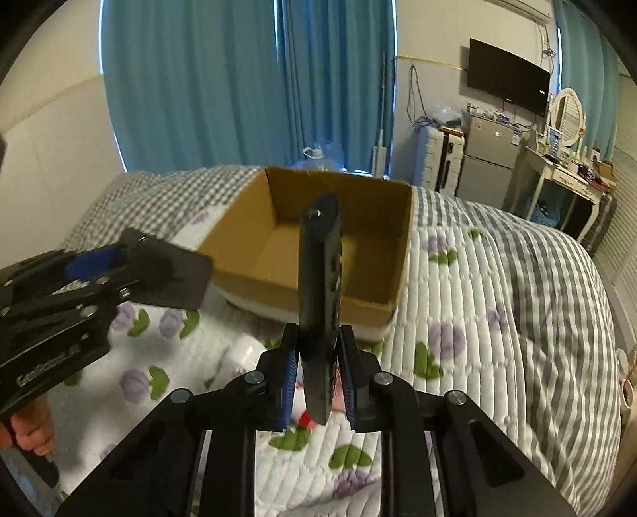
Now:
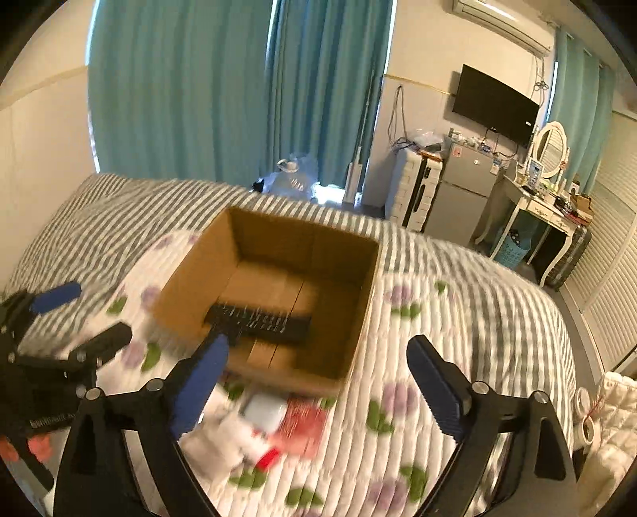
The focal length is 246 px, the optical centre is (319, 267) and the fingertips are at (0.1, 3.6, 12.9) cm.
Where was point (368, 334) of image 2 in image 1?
[408, 280]
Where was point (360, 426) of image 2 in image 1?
[407, 373]
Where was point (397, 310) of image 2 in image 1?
[434, 258]
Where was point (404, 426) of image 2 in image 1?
[453, 368]
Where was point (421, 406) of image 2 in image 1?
[468, 346]
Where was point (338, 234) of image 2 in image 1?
[372, 182]
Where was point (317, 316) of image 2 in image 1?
[358, 270]
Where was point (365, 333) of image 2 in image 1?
[406, 279]
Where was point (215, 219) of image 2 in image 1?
[251, 181]
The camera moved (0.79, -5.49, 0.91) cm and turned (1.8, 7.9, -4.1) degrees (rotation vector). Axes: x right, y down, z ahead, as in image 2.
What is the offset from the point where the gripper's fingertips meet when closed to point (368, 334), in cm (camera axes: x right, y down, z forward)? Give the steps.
Match in image 1: (408, 280)
Lens distortion: small
Corrected for the turn = (408, 280) rotated by (-1.8, -7.9, 4.1) degrees = (370, 292)
Parallax in y = 292 - 334 = -42 px
Pixels from centre = 292 - 267 = 25 px
Depth = (focal length * move down - pixels from centre * move ahead) / parallax = (246 * (-5.49) - 25 * 0.91) / (-42) = (-1350.54 - 22.75) / (-42) = -1373.29 / (-42) = 32.7 cm
Right of the camera: about 6.8 cm
Down from the camera: about 9.3 cm
Offset = (right, down, depth) - fingertips = (6.8, 9.3, 32.7) - (0.1, 3.6, 12.9) = (6.7, 5.7, 19.8) cm
Between the fingers? no
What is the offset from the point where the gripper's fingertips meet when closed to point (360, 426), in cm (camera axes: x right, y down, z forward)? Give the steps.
Match in image 1: (407, 373)
Lens distortion: too large to triangulate
Estimated depth: about 24.0 cm
Right of the camera: about 4.8 cm
Down from the camera: about 18.7 cm
Offset = (right, down, depth) - fingertips = (4.8, 18.7, 24.0) - (0.1, 3.6, 12.9) = (4.7, 15.1, 11.1) cm
Between the fingers? no
